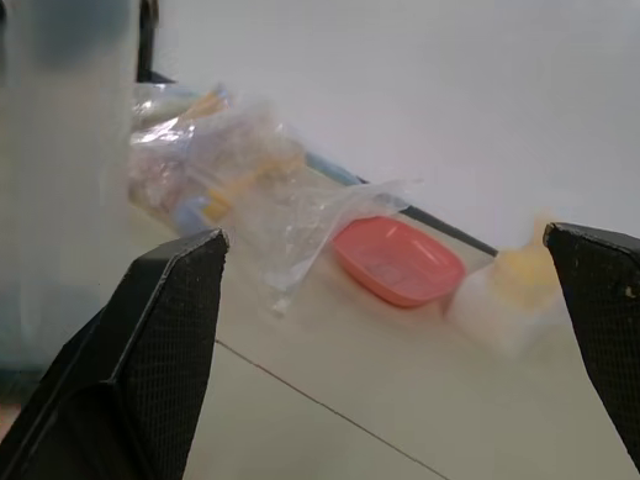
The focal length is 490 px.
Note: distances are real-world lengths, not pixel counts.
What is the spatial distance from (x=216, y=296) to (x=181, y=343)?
0.72 inches

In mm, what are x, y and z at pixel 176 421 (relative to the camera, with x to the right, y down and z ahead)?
(-21, 27, 73)

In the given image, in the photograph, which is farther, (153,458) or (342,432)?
(342,432)

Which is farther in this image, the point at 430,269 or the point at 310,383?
the point at 430,269

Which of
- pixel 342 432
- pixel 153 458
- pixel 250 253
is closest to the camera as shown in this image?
pixel 153 458

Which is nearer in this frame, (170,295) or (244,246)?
(170,295)

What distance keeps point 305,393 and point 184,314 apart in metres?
0.328

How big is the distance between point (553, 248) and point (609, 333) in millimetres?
22

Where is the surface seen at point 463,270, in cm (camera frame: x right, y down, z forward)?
(17.2, 3.7, 58.7)

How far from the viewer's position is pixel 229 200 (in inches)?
20.92

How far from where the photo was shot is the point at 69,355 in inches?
2.47

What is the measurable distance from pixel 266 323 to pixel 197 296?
0.359m

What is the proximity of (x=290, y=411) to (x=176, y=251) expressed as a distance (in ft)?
1.035

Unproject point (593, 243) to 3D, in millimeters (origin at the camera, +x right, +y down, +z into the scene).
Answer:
(47, 1, 82)

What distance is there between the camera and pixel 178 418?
0.074 metres

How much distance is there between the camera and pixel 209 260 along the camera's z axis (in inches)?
3.52

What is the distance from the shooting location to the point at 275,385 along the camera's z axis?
0.387m

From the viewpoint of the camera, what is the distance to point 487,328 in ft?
1.592

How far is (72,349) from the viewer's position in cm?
6.4

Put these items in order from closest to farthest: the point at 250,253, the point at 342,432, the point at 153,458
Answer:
the point at 153,458
the point at 342,432
the point at 250,253

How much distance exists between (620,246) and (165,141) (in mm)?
535

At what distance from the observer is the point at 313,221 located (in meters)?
0.504

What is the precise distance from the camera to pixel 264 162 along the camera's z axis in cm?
60.9
